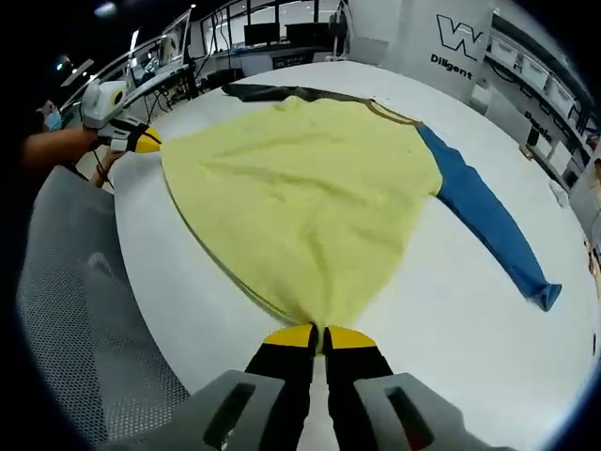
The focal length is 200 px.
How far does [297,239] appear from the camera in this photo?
0.17 metres

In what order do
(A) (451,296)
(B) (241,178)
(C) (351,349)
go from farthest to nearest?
1. (B) (241,178)
2. (A) (451,296)
3. (C) (351,349)

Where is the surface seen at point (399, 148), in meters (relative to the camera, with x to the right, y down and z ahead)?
(0.130, -0.128, 0.252)

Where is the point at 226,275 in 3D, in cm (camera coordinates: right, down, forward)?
(-7.2, 3.4, 15.6)

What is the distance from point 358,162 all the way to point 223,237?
0.17m

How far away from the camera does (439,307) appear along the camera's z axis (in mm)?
140

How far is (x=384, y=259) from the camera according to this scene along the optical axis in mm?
161

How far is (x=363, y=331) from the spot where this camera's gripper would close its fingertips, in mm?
34

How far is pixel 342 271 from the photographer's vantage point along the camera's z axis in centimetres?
14.9

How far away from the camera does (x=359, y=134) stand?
26.4 centimetres

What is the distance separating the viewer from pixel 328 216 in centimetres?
17.8

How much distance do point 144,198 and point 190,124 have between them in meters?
0.23

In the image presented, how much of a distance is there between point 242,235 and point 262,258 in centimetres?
3.0

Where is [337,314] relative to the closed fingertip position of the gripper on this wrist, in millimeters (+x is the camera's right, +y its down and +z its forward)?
(7, 0, 5)

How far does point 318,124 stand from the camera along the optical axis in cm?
27.3

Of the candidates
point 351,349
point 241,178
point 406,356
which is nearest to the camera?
point 351,349

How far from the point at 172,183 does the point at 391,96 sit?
0.55 meters

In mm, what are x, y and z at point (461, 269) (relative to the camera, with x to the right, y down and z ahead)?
(153, 34, 158)

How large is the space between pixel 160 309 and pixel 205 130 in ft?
0.95

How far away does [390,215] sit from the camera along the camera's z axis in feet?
0.60

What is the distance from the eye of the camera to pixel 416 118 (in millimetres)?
336

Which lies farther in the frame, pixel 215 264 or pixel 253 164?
pixel 253 164

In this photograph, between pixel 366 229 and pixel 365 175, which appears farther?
pixel 365 175

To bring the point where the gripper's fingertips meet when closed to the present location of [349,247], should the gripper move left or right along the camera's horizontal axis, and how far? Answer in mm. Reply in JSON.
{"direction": "right", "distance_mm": 20}

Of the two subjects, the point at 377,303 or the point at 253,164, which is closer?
the point at 377,303

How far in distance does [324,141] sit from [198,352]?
276 millimetres

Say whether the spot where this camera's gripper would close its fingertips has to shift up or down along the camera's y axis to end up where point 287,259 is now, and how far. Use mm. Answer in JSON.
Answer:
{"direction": "up", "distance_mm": 37}
